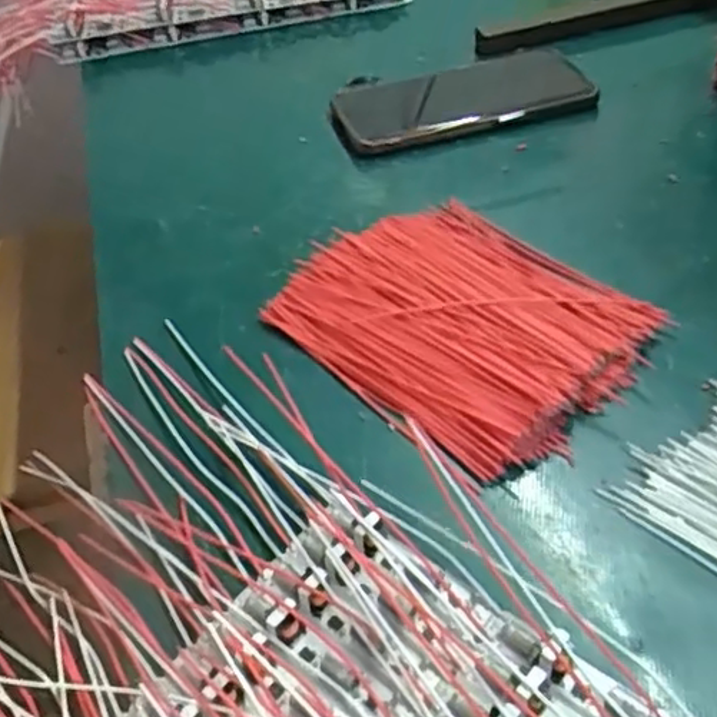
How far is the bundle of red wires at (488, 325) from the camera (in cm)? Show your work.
Opposite edges: (337, 236), (595, 412)
Real size ≈ 14.6 cm
Size in the image = sqrt((595 - 337)^2 + (412 - 236)^2) = 312 px
Focal length ≈ 850 px
Distance = focal length * real size / size in the image = 850 * 14.6 / 312 = 39.8 cm
